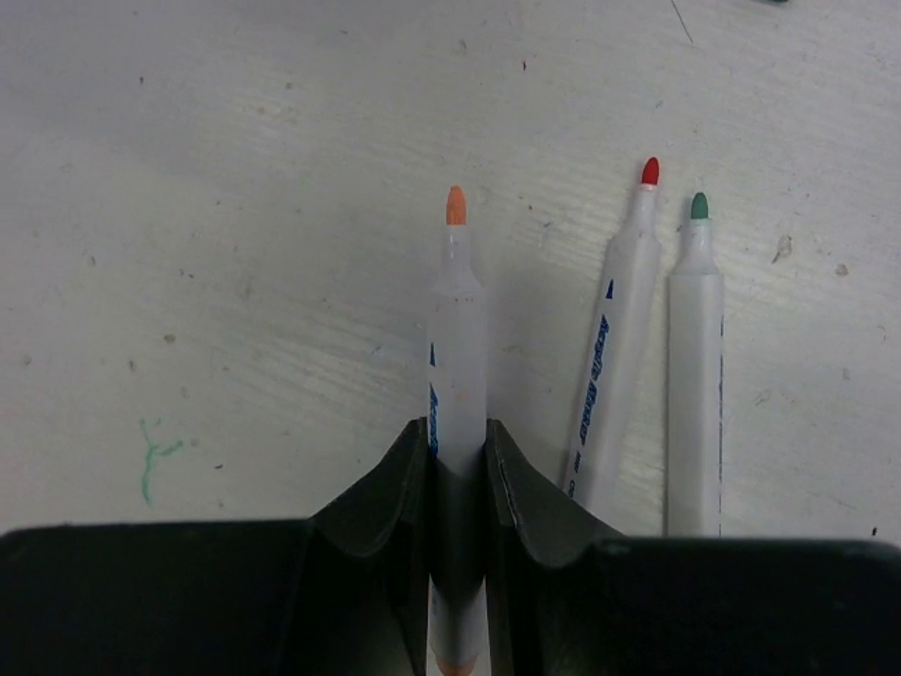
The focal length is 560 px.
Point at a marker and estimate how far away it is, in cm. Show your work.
Position in the image: (696, 280)
Edges: (670, 364), (722, 365)
Apparent size = sqrt((722 - 670)^2 + (365 - 364)^2) = 52 px
Physical size ≈ 1.2 cm
Depth = focal length * physical size / apparent size = 560 * 1.2 / 52 = 12.9 cm
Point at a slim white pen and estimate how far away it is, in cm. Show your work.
Position in the image: (458, 306)
Edges: (428, 430), (484, 430)
Apparent size = 484 - 428 = 56 px
Physical size ≈ 1.2 cm
Depth = focal length * physical size / apparent size = 560 * 1.2 / 56 = 12.0 cm
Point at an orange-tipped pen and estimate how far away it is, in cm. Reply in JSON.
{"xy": [455, 207], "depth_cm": 14.6}
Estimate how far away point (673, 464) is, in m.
0.143
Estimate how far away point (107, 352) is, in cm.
16.7
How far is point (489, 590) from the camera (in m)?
0.125
